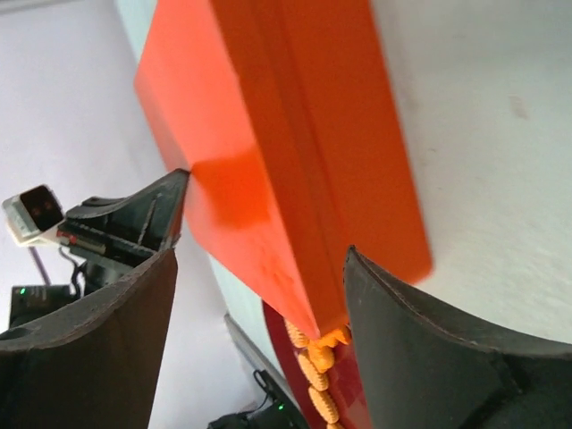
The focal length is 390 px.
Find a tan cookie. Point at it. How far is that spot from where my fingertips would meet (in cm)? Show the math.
Where the fingertips would meet: pixel (259, 258), depth ~ 14.9 cm
Tan cookie: pixel (316, 379), depth ~ 43.3 cm
Forward = object depth - fingertip depth = 43.3 - 14.9 = 28.4 cm
Right of the fingertips ~ 6.2 cm
Down from the fingertips ~ 16.9 cm
Distance = sqrt(forward**2 + right**2 + down**2) = sqrt(28.4**2 + 6.2**2 + 16.9**2) = 33.6 cm
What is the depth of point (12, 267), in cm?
70.9
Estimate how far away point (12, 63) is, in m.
0.645
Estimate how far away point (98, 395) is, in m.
0.078
